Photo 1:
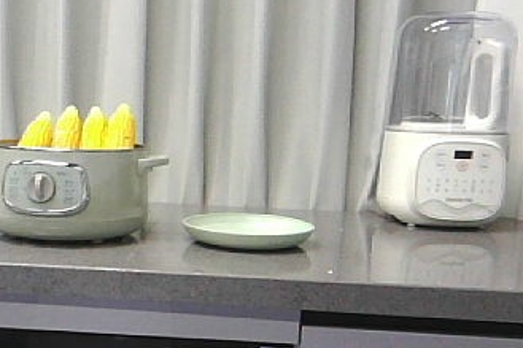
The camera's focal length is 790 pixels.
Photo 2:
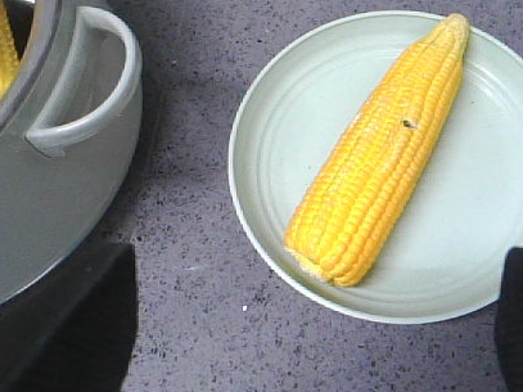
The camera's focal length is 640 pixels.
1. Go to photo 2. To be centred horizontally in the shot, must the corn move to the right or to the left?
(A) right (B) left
(B) left
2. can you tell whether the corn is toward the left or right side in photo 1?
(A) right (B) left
(B) left
